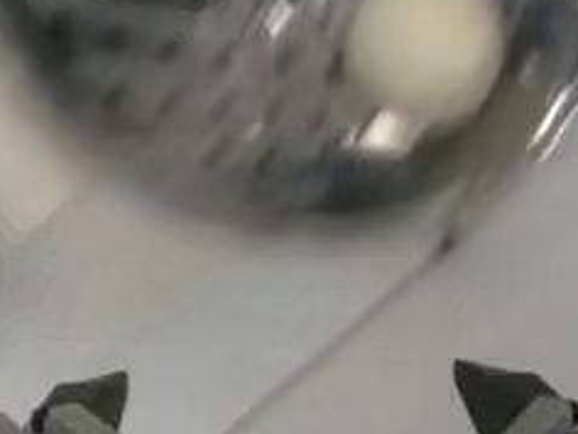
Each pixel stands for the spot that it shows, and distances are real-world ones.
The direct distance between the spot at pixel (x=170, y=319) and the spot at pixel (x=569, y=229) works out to 32.7 centimetres.
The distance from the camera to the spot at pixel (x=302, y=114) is 38.0 centimetres.
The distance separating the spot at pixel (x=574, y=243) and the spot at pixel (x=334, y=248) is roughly 21.4 centimetres.
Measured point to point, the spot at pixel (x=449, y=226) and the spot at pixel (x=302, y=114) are 25.9 centimetres apart.
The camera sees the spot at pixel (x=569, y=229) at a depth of 64.9 centimetres.
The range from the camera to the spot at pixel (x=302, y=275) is 56.6 centimetres.
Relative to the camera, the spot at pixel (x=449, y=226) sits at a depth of 60.7 centimetres.
